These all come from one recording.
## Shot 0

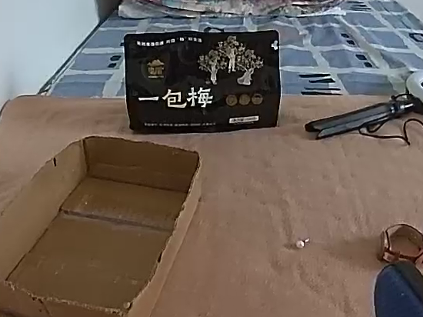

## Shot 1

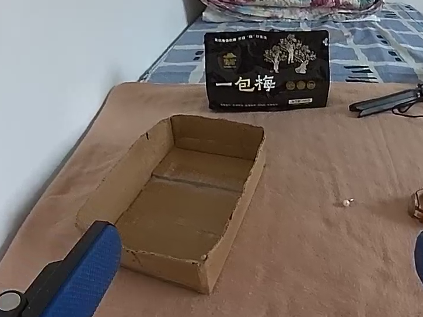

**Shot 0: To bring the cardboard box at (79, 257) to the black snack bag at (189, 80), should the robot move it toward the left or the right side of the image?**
Right

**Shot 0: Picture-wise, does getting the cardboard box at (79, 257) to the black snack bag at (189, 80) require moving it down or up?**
Up

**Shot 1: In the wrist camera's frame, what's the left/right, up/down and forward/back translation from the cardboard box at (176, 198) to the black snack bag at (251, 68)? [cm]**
Right 9.6 cm; up 20.3 cm; forward 18.3 cm

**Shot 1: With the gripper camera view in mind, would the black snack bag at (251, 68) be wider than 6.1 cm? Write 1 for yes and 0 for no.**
1

